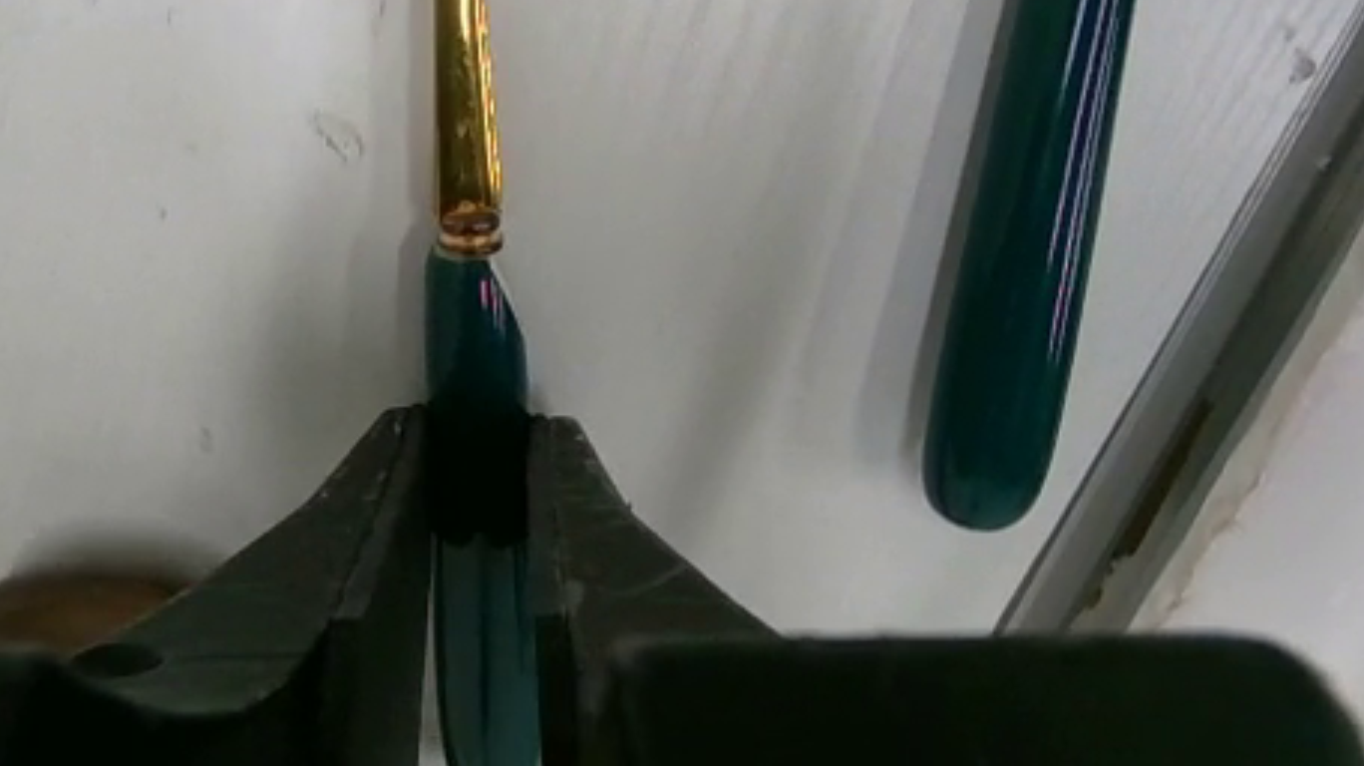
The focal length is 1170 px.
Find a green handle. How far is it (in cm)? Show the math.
Pixel: (1042, 175)
Edges: (981, 172), (1098, 196)
Apparent size = sqrt((1098 - 981)^2 + (196 - 172)^2) = 119 px
True size ≈ 1.3 cm
Depth = focal length * true size / apparent size = 1170 * 1.3 / 119 = 12.8 cm
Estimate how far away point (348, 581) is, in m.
0.09
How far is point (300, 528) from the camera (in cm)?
10.3
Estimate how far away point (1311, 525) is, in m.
0.17
